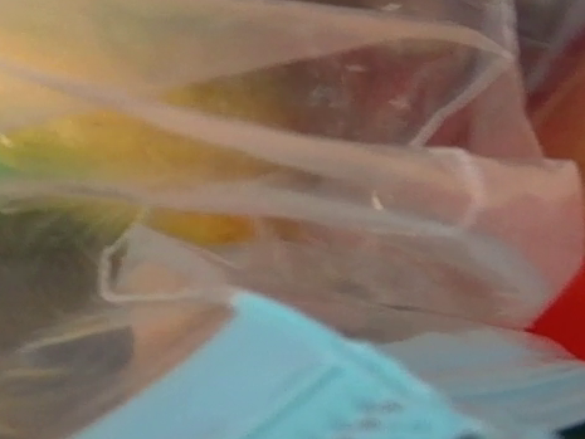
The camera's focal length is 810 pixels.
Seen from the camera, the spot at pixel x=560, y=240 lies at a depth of 19.4 cm.
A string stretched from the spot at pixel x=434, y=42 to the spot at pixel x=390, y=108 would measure 1.8 cm.
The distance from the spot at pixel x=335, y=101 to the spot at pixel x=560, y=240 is 5.7 cm.
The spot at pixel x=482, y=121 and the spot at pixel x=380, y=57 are 2.8 cm apart.
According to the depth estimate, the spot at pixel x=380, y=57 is 18.7 cm from the camera.
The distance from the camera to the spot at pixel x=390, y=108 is 18.8 cm.
